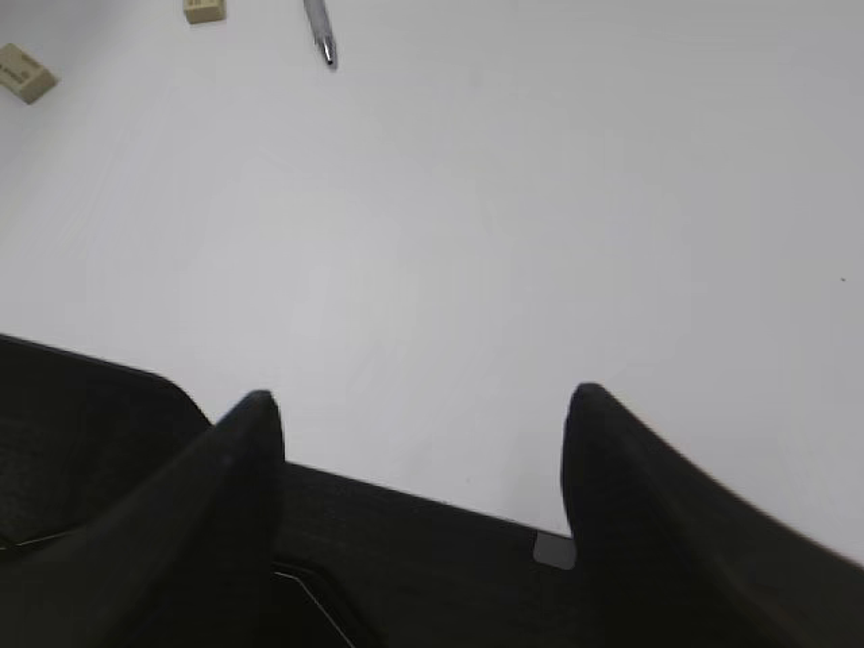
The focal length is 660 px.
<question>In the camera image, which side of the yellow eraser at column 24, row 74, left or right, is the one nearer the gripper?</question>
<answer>Right.</answer>
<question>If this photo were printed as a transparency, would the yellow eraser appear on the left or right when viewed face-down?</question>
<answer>Right.</answer>
